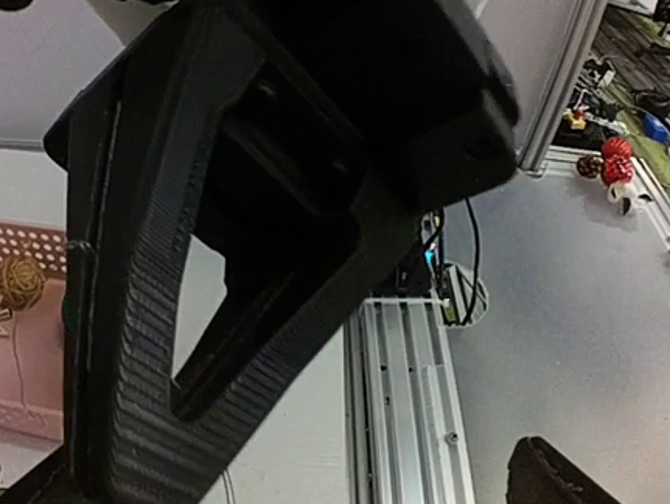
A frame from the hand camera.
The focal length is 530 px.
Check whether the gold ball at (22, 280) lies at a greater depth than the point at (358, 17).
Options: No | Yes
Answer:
Yes
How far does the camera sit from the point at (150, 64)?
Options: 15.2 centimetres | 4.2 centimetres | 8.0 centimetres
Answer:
8.0 centimetres
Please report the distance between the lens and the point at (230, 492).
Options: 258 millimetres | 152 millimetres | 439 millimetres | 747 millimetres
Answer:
439 millimetres
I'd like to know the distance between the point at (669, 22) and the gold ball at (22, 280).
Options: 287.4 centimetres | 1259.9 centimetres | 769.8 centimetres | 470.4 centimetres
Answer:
470.4 centimetres
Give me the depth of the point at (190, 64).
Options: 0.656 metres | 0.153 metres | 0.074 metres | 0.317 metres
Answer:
0.074 metres
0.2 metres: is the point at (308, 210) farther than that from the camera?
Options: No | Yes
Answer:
No
